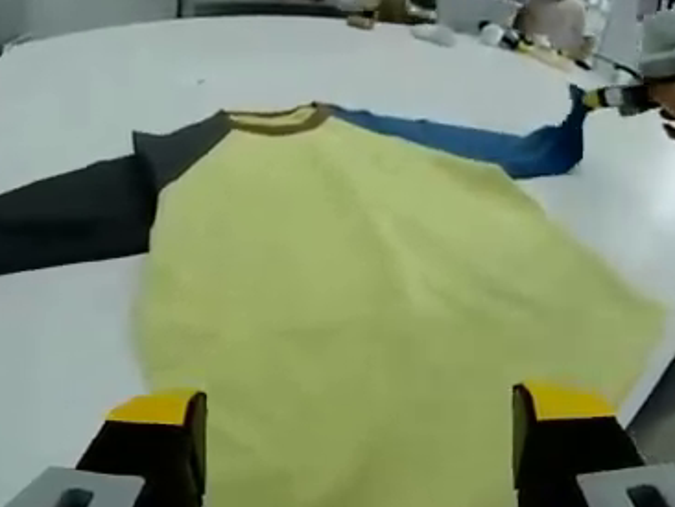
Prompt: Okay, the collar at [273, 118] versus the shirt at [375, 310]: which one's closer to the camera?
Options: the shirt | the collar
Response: the shirt

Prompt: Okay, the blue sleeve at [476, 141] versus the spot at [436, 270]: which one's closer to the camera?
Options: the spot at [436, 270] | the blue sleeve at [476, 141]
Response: the spot at [436, 270]

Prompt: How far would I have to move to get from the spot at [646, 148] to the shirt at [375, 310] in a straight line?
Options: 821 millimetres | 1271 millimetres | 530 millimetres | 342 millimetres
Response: 821 millimetres

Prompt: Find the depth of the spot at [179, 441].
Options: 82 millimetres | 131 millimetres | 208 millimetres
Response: 82 millimetres

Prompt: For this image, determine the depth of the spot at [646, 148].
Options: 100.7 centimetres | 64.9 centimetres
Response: 64.9 centimetres

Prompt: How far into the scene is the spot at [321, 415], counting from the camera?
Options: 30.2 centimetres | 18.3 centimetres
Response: 18.3 centimetres

